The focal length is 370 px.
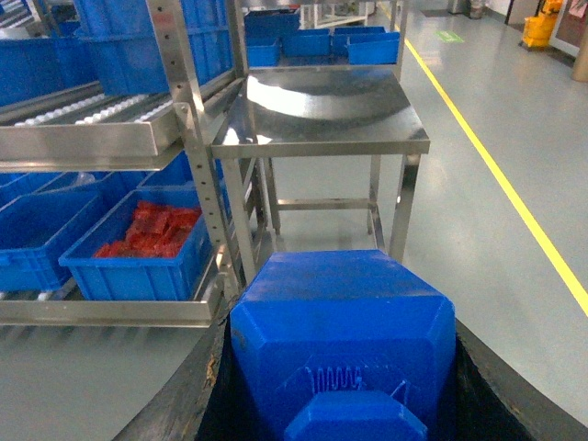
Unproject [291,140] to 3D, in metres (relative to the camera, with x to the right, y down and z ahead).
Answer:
(-0.026, -0.228, 0.960)

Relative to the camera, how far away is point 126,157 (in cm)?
79.1

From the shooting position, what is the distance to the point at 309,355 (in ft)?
0.22

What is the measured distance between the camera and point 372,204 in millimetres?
1771

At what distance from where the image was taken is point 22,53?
105.1 centimetres

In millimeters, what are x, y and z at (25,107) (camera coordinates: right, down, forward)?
(-758, -332, 1008)

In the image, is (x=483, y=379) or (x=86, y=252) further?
(x=86, y=252)

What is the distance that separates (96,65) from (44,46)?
146mm

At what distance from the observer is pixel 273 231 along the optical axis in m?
1.97

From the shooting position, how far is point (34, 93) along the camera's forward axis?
3.583 ft

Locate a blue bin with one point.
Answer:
(38, 233)

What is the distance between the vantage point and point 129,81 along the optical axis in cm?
118.1

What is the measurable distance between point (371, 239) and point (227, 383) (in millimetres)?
1856

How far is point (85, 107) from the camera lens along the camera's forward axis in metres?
1.12

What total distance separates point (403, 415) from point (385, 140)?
3.023 ft

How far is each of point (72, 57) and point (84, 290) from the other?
798 millimetres

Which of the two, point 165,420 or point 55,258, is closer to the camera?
point 165,420

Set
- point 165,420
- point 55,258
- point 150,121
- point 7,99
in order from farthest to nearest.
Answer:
point 55,258 > point 7,99 > point 150,121 > point 165,420
